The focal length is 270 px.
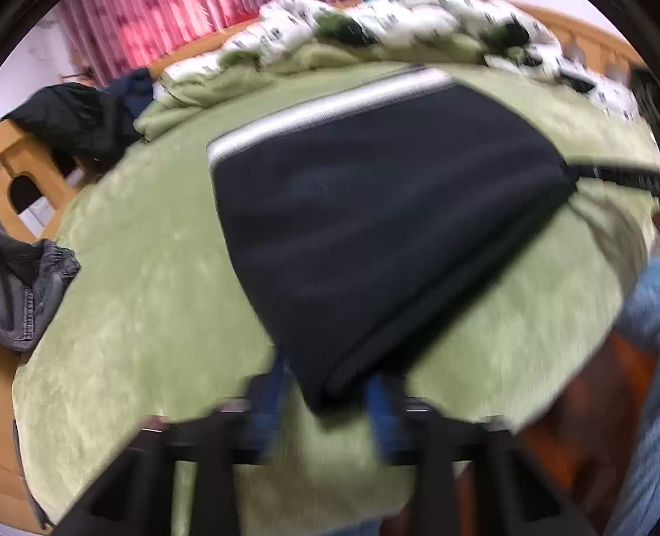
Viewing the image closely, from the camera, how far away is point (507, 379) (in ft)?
0.378

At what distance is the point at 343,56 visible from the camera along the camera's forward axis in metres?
0.637

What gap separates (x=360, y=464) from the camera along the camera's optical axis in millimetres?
104

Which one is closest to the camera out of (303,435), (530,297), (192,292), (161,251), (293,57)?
(303,435)

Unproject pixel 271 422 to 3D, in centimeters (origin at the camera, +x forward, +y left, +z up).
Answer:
(7.2, 1.8, -4.7)

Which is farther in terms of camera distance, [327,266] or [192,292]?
[192,292]

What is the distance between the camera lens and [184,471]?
0.106m

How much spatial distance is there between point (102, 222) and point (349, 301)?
19.32 inches

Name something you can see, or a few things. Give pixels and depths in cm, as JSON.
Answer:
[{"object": "pants", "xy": [372, 226], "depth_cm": 14.7}]

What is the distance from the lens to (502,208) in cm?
13.5

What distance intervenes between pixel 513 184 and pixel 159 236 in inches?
13.09

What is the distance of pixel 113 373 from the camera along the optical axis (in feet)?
0.504

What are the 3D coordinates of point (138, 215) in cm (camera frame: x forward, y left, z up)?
(31.7, 27.6, 8.1)

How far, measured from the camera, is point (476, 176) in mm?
156

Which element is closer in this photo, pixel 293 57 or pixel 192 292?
pixel 192 292

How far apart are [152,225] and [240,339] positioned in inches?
9.14

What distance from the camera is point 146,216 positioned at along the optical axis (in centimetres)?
30.6

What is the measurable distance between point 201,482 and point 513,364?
0.501 feet
